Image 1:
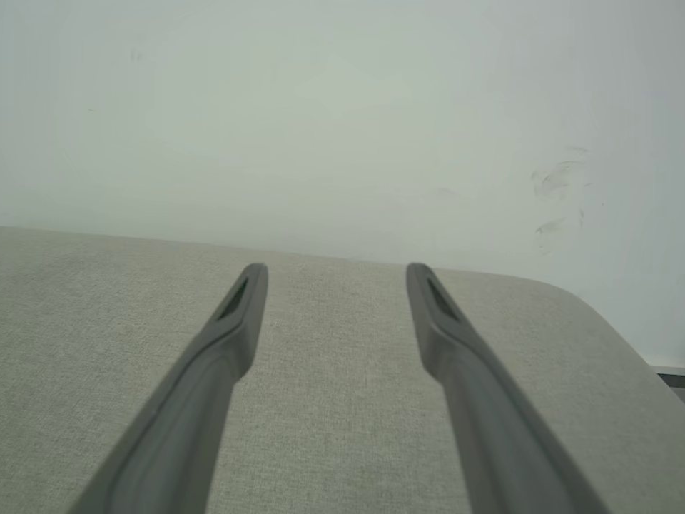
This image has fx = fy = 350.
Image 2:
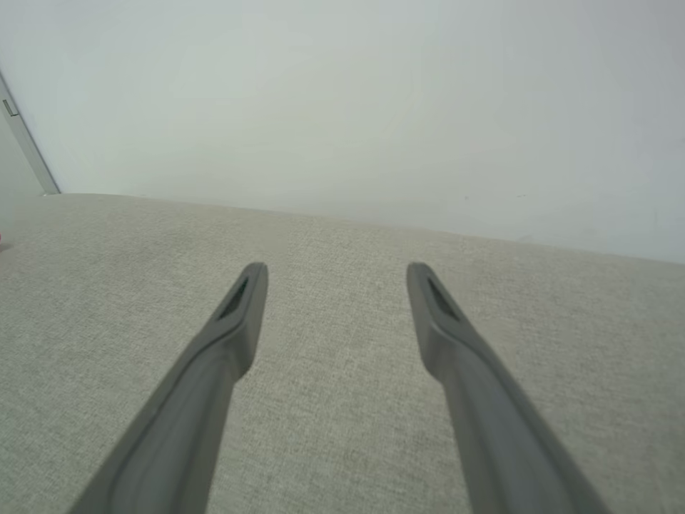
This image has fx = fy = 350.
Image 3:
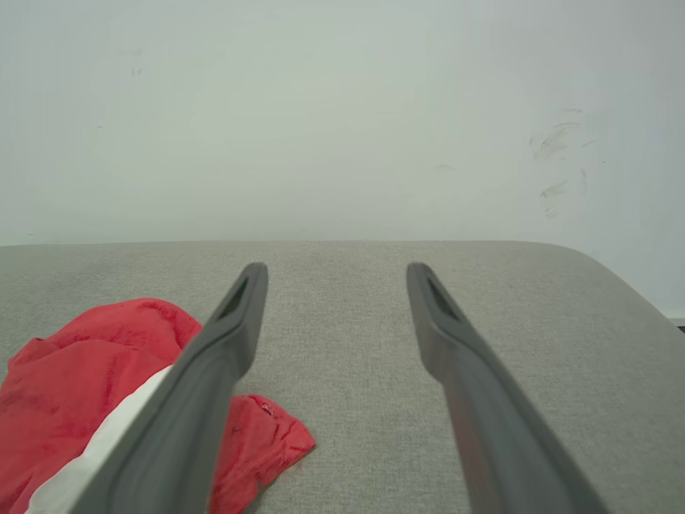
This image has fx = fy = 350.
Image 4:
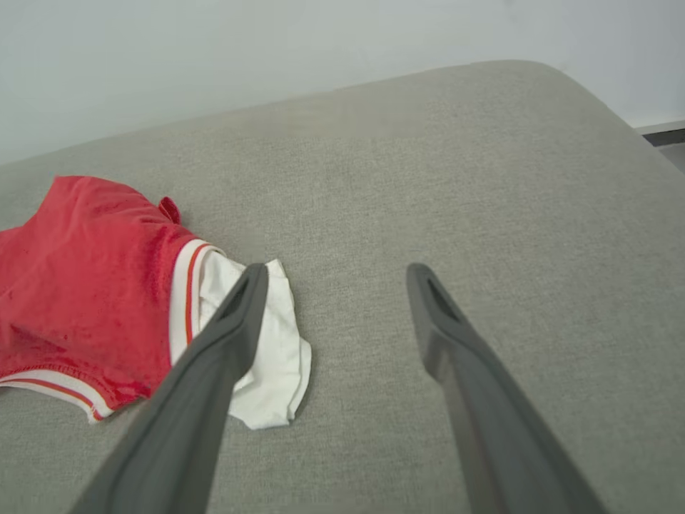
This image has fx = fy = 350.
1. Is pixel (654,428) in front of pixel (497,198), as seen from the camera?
yes
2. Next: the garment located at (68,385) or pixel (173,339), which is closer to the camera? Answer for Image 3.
The garment located at (68,385) is the nearer one.
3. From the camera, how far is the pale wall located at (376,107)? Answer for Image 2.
48.1 cm or so.
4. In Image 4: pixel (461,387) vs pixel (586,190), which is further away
Pixel (586,190) is farther.
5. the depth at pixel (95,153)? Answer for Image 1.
The camera is 63.3 cm from pixel (95,153).
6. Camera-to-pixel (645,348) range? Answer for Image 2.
Somewhere near 21.8 cm.
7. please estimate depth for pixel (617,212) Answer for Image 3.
Its depth is about 66.1 cm.
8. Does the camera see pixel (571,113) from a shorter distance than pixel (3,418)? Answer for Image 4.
no
